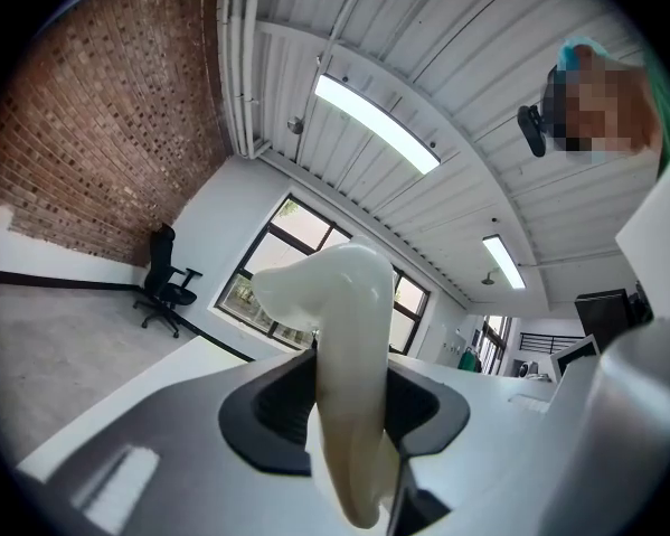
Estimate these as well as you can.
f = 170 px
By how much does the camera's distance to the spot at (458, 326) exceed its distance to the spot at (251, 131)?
by 175 cm
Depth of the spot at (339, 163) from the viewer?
I'd say 210 cm.
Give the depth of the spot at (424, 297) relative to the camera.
Somewhere near 348 cm.
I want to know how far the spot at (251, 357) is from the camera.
It's roughly 201 cm from the lens.
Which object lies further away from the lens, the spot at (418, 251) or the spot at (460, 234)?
The spot at (418, 251), by depth.
